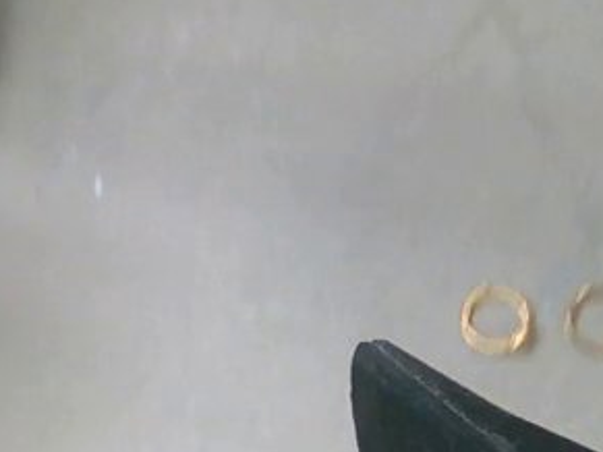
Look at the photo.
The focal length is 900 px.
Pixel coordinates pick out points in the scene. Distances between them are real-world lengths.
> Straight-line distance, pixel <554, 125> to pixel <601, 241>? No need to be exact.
roughly 4 centimeters
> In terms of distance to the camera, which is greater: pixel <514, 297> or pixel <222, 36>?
pixel <222, 36>
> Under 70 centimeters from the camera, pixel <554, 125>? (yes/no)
yes
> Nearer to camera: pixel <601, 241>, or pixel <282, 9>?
pixel <601, 241>
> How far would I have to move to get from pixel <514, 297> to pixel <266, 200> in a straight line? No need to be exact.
roughly 10 centimeters
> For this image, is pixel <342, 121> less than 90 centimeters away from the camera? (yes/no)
yes
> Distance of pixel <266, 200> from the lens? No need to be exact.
roughly 36 centimeters
